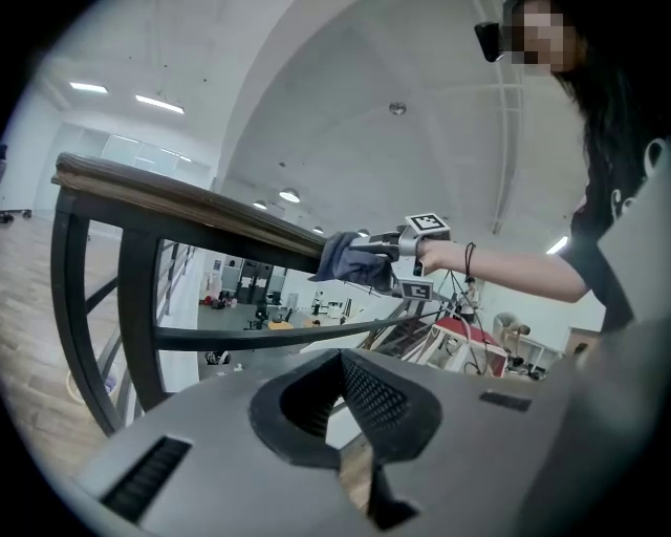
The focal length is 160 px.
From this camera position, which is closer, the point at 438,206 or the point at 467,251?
the point at 467,251

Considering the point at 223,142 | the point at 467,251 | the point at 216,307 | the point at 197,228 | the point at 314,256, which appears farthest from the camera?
the point at 216,307

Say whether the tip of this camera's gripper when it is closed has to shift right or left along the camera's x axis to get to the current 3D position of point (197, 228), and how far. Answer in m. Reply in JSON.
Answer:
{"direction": "left", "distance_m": 0.211}

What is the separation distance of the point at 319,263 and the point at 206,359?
4.83 meters

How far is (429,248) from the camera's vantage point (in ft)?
0.84

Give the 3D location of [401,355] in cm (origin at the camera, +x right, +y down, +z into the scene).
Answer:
(52.2, 72.2, 118.7)

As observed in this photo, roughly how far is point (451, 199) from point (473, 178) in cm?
91.5

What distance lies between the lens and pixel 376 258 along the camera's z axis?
30.6 centimetres

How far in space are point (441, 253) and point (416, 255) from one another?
0.04 metres

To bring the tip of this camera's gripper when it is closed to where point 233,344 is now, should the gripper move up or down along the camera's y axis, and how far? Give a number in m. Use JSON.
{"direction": "down", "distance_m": 0.096}

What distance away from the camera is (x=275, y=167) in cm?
405.4

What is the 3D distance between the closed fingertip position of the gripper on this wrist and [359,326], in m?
0.52

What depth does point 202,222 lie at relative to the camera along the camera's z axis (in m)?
0.18

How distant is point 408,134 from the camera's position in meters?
2.15

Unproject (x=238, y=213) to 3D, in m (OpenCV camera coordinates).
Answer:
(-0.155, -0.087, 0.213)

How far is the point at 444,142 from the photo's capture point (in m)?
2.00

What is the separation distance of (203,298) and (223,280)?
1.28 metres

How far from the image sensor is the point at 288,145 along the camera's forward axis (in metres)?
3.10

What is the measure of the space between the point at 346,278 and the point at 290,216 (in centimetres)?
752.9

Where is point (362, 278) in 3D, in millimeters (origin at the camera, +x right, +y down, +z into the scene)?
(48, 19, 324)

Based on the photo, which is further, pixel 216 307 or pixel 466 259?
pixel 216 307

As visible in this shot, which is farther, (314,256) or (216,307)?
(216,307)

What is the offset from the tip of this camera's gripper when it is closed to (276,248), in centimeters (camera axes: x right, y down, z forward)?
(-12.3, -9.3, 16.7)

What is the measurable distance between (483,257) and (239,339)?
0.47 metres

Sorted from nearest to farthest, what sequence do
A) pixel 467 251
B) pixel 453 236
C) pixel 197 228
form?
pixel 197 228 < pixel 467 251 < pixel 453 236

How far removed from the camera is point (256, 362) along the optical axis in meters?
4.25

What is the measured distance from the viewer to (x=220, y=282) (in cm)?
645.8
